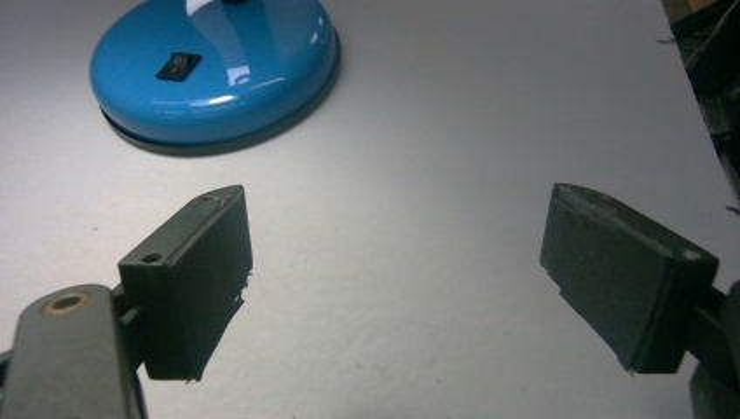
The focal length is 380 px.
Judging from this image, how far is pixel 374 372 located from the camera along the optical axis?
13.2cm

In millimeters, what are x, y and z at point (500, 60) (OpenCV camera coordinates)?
(78, -89, 225)

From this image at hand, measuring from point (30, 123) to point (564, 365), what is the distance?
291 millimetres

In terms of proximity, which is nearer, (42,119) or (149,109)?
(149,109)

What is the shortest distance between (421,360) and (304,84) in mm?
144

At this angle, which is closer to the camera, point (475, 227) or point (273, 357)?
point (273, 357)

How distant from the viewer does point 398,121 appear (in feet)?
0.657

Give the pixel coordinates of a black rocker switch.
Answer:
[178, 63]

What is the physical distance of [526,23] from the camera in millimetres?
245

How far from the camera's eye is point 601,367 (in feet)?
0.424

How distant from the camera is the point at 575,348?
0.133m

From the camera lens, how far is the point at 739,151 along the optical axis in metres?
0.974

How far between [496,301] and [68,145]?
229 millimetres

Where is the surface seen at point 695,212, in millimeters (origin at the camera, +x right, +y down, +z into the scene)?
(139, 1, 161)

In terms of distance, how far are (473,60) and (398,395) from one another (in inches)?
7.43

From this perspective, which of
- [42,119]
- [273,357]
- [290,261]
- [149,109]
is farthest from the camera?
[42,119]

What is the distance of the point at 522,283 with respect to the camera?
0.147m

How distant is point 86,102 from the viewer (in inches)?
8.74
